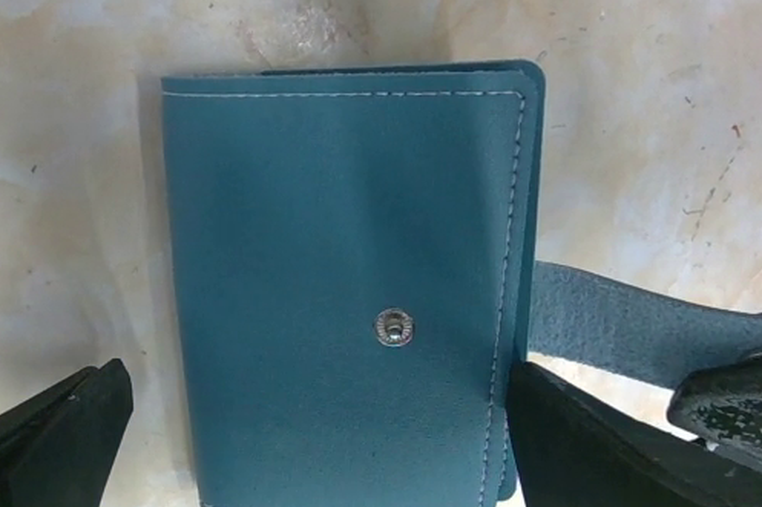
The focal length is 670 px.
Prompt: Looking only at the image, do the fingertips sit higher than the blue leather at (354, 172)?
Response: No.

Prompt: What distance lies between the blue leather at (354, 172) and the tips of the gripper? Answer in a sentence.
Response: The blue leather at (354, 172) lies roughly 48 mm from the fingertips.

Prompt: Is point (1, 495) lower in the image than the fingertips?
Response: Yes.

